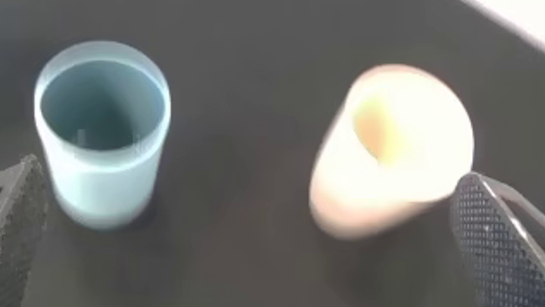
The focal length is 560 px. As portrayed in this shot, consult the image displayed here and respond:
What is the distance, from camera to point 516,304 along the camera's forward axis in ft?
0.355

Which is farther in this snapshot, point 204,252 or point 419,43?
point 419,43

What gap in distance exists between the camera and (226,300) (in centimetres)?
36.2

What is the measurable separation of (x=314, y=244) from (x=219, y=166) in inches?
3.46

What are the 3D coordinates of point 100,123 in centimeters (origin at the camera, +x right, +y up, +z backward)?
(-11.1, 1.9, -35.5)

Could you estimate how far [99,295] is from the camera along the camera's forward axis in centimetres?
34.2

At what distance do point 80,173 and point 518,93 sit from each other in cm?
39.7

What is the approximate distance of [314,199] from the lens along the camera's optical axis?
396mm

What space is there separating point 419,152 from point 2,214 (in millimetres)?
312

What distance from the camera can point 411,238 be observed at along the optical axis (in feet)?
1.385

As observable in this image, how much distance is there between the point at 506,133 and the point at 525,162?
0.029 metres

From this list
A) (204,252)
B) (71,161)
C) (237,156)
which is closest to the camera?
(71,161)

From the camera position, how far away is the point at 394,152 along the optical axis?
39.3cm

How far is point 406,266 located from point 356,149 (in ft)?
0.429

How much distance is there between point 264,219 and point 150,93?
13.0cm

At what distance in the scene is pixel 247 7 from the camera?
0.484 meters

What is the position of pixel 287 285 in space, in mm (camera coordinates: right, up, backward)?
(9, -90, -379)

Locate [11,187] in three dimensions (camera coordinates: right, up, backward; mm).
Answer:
(-54, -7, -110)

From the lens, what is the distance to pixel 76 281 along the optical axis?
1.120ft

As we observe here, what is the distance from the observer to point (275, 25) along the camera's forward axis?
0.484 m

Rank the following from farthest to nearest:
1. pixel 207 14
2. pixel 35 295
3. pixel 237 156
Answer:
pixel 207 14 > pixel 237 156 > pixel 35 295

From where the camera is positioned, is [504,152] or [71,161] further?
[504,152]

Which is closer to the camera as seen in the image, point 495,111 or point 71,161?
point 71,161
